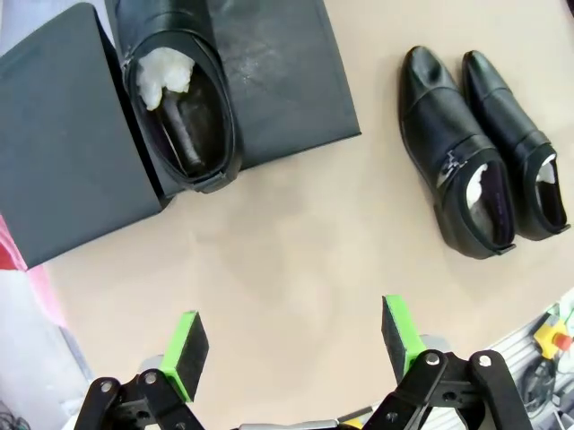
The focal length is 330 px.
### What is the distance between the black stand @ (287,81) and the spot at pixel (213,230), measured point to point?
7.6 inches

### Which is at a greater distance from the camera, the black stand @ (287,81) or the spot at pixel (213,230)?
the spot at pixel (213,230)

### Judge whether the spot at pixel (322,197) lies more than 10 inches away from the camera.
yes

### How far are the spot at pixel (321,204) and the spot at pixel (322,197) from each other?
0.3 inches

